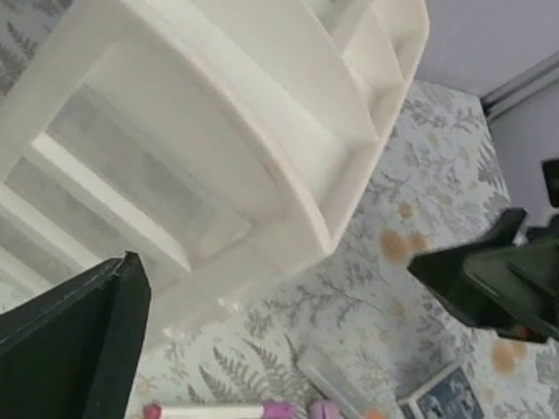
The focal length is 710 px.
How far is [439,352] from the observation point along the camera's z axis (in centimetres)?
71.3

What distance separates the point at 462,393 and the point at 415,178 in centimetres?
24.7

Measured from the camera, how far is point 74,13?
31.0 cm

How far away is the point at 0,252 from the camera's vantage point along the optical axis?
1.579 feet

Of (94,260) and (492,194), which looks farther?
(492,194)

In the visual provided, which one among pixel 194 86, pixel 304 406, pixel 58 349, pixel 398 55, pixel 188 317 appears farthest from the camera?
pixel 304 406

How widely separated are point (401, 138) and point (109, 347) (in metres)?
0.716

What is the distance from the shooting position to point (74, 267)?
1.424 feet

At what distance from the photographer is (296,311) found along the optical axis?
2.057 feet

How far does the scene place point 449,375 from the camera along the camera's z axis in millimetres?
682

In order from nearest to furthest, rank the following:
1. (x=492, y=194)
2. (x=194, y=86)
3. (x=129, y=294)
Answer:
(x=129, y=294)
(x=194, y=86)
(x=492, y=194)

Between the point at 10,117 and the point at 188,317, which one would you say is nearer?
the point at 10,117

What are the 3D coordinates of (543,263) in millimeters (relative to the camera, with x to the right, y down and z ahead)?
(175, 36, 454)

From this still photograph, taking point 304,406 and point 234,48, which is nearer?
point 234,48

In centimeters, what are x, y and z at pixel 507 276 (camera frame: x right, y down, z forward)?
(14.7, 4.3, 44.5)

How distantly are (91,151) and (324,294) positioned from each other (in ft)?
1.069

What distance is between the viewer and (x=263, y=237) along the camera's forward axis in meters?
0.357

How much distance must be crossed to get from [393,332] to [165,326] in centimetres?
30.8

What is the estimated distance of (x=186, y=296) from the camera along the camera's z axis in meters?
0.413

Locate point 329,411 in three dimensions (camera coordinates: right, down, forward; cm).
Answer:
(4.3, 16.6, 58.7)

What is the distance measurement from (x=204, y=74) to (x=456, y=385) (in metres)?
0.488

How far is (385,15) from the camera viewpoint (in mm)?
476

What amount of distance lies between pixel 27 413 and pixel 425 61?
82.6 cm
